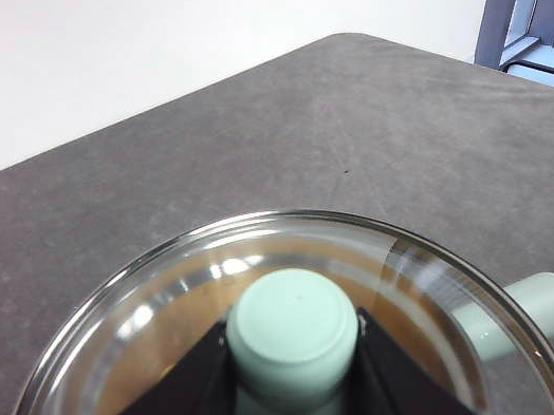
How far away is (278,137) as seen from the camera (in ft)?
1.949

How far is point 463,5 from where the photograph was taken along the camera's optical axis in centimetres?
120.9

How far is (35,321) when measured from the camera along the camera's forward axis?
0.381 meters

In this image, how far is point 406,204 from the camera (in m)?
0.485

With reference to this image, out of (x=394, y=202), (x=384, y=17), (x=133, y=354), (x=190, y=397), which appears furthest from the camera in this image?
(x=384, y=17)

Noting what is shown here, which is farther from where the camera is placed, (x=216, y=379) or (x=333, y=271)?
(x=333, y=271)

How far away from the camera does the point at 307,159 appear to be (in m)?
0.554

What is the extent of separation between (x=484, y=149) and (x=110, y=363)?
20.21 inches

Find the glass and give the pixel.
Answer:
(148,323)

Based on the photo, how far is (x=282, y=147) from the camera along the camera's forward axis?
576 millimetres

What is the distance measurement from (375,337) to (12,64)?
534 millimetres

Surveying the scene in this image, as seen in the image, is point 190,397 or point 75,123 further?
point 75,123

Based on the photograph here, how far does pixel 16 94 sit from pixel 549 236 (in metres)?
0.558

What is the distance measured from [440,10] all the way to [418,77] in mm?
520

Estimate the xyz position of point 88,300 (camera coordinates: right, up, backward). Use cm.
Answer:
(-6.3, -3.1, -16.4)

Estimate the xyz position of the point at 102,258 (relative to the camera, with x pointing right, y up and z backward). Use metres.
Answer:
(-0.156, -0.045, -0.435)

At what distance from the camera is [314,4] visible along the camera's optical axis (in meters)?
0.808

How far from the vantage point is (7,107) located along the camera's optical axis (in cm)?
52.6
